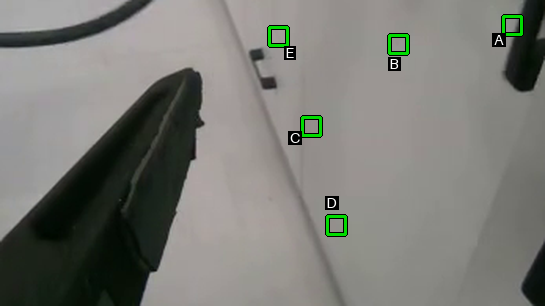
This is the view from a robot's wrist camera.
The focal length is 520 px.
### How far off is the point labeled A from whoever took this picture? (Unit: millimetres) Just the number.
207

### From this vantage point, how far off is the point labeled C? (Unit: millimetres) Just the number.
612

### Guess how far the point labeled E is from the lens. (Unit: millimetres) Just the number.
714

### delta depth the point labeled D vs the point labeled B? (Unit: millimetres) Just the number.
261

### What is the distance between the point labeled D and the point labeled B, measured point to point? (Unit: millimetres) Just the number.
302

